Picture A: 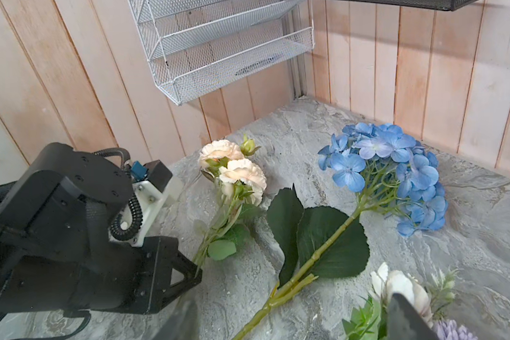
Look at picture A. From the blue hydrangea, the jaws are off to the left as seen in the photo.
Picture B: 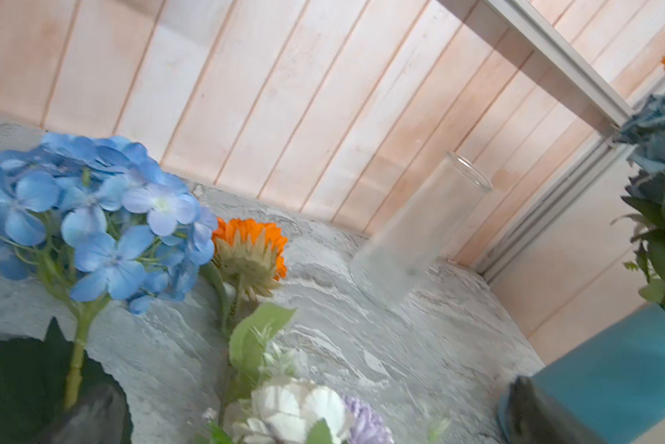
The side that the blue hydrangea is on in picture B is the left.
